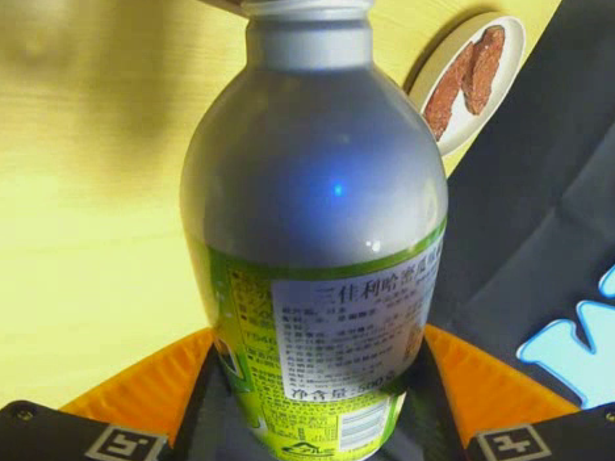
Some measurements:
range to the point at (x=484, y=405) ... 9.6 cm.
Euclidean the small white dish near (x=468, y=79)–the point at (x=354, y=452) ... 43.7 cm.
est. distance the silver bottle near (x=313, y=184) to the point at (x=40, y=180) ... 23.3 cm.
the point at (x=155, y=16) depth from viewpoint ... 20.0 cm.
